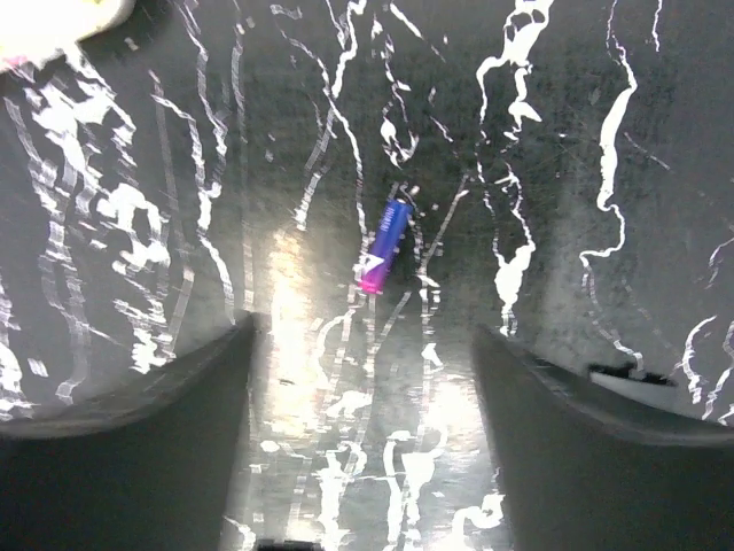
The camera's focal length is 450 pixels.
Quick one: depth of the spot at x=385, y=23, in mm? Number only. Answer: 188
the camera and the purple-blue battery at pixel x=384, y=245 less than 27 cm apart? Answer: yes
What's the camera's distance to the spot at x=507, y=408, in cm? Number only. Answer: 11.3
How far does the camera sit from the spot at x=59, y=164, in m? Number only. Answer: 0.226
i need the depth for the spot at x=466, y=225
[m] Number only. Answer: 0.201
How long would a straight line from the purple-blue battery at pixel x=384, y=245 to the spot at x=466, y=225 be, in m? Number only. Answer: 0.037
